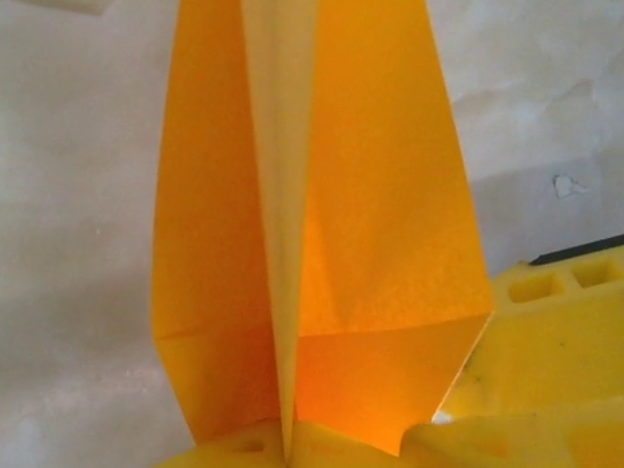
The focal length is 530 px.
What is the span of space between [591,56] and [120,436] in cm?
16.1

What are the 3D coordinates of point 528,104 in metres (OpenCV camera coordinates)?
(0.059, -0.035, 0.149)

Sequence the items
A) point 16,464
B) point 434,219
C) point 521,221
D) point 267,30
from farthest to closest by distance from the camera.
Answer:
point 521,221
point 16,464
point 434,219
point 267,30

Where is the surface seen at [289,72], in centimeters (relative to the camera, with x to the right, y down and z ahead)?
(-0.3, -2.0, 6.6)

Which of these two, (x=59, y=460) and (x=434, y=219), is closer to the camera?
(x=434, y=219)

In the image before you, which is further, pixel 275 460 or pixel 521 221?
pixel 521 221

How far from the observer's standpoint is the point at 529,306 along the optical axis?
0.105 metres

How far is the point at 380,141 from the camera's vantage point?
0.083 m

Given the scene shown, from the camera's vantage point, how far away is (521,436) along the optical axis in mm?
71

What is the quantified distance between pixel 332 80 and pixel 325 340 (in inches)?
1.56

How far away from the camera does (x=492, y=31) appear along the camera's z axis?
0.450 feet

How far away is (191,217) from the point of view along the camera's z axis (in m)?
0.076

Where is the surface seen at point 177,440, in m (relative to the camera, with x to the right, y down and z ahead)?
(-0.032, 0.049, 0.122)

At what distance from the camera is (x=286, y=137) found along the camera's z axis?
0.066 meters

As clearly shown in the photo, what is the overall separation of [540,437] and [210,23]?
0.246ft

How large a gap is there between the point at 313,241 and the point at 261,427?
0.032 m

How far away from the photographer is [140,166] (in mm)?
104

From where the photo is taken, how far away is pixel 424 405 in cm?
9.7

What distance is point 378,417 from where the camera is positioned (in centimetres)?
9.7

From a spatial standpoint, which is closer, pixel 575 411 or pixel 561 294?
pixel 575 411

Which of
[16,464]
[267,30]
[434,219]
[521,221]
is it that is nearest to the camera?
[267,30]

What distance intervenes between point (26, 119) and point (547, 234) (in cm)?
14.4

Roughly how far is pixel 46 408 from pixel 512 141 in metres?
0.134
